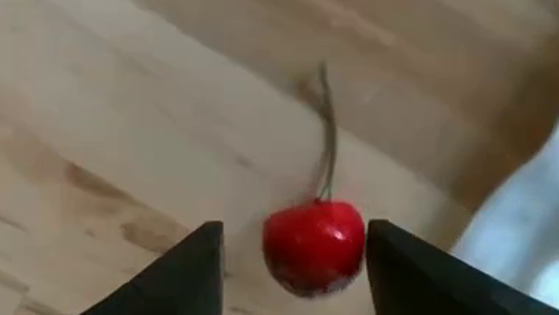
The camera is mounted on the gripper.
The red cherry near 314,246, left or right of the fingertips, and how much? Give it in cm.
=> right 0.2
